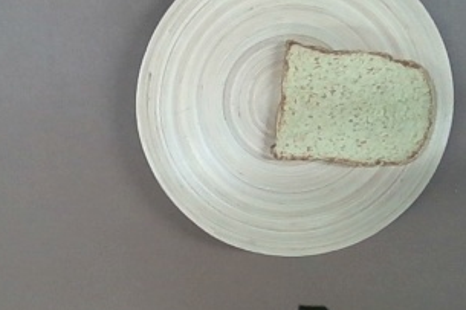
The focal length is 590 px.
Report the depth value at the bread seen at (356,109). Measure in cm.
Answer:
About 57 cm
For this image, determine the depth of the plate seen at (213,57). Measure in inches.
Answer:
About 23 in
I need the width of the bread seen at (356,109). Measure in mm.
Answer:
About 144 mm
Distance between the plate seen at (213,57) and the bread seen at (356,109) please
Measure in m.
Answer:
About 0.15 m
